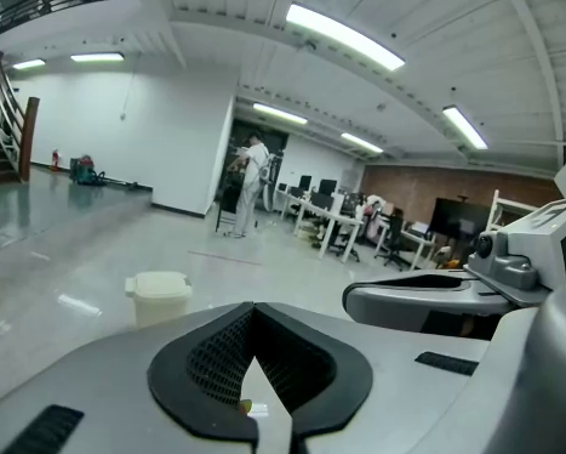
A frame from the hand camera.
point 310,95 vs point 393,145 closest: Point 310,95
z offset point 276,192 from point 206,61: 10.7 feet
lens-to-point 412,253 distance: 11.6 feet
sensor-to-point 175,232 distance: 7.0 feet
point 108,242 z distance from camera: 4.4 feet
